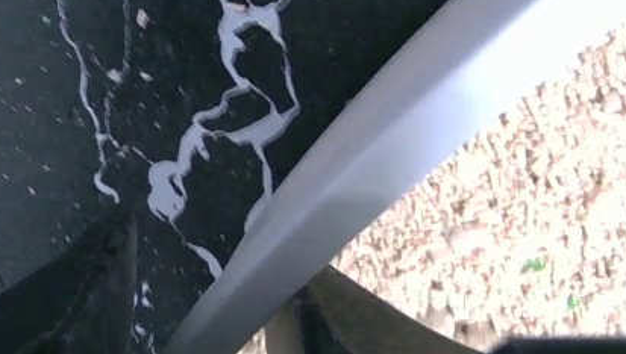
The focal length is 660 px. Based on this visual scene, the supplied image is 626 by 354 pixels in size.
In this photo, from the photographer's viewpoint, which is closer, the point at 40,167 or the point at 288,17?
the point at 288,17

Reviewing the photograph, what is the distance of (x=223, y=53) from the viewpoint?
16.1cm

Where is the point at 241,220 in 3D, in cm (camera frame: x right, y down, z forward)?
(-2.1, 1.2, 19.1)

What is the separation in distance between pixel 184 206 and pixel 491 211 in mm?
83

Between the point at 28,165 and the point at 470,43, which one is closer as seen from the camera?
the point at 470,43

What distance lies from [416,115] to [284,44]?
0.081 meters

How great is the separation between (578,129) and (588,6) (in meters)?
0.095

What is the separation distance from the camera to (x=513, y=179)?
0.573ft

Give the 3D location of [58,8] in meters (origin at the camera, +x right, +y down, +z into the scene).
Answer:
(-0.063, -0.042, 0.153)

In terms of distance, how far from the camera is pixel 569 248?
0.612 ft

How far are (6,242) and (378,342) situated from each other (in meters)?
0.157

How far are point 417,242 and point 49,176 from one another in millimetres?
105

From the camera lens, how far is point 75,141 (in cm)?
17.5

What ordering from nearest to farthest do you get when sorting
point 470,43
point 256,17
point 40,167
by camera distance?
point 470,43, point 256,17, point 40,167

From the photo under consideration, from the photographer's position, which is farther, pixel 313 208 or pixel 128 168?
pixel 128 168

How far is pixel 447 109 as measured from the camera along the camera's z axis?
0.279 ft

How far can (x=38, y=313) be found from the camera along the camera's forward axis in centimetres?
8.2

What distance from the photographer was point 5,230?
0.193 meters

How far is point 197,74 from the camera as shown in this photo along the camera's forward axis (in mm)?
164

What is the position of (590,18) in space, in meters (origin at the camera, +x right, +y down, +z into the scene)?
(0.031, -0.018, 0.078)

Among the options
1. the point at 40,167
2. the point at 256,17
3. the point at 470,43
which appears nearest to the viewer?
the point at 470,43

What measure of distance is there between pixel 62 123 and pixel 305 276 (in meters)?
0.103

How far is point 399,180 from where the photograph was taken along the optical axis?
0.090 m
